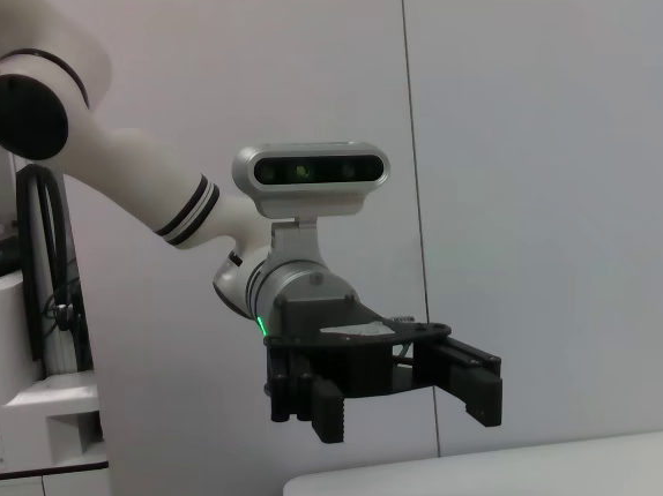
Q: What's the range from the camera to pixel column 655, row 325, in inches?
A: 33.9 in
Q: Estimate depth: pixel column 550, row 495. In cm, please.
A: 73.8 cm
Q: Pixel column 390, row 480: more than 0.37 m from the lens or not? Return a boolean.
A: true
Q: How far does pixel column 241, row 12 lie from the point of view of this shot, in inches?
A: 30.1 in
